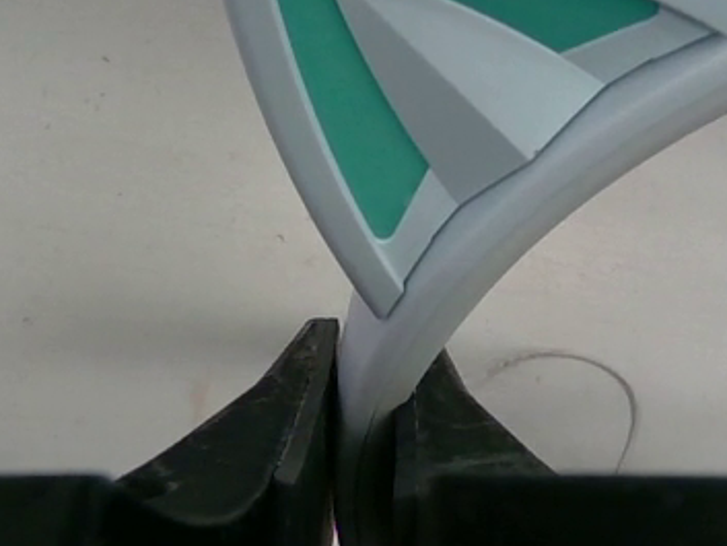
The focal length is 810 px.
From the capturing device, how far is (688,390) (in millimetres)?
432

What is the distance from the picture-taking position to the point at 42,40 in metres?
0.396

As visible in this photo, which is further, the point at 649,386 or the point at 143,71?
the point at 649,386

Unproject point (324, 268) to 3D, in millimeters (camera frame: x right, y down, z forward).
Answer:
(-19, -2, 408)

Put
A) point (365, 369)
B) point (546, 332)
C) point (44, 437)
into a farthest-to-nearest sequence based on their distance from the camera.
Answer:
point (546, 332) → point (44, 437) → point (365, 369)

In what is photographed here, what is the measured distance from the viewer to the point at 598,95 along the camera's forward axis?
3.00 inches

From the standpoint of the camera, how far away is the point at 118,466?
389mm

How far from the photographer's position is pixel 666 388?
430 millimetres

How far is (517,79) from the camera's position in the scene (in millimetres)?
76

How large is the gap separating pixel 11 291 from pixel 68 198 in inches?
2.00

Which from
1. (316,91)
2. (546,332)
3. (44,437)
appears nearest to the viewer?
(316,91)

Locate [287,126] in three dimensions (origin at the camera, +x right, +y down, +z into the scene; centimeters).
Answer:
(-0.8, -1.5, 8.2)

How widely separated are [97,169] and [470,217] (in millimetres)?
344

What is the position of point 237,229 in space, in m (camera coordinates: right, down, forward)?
(-0.062, -0.021, 0.403)

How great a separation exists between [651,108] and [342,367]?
2.10 inches

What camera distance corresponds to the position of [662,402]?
0.429m

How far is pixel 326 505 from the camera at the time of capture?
0.113 m

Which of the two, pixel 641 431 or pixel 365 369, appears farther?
pixel 641 431

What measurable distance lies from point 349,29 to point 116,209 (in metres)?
0.342

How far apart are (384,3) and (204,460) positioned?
4.9 cm

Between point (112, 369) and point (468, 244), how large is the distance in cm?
33.6

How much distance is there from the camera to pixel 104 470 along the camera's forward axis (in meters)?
0.387

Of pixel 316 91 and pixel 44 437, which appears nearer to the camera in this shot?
pixel 316 91
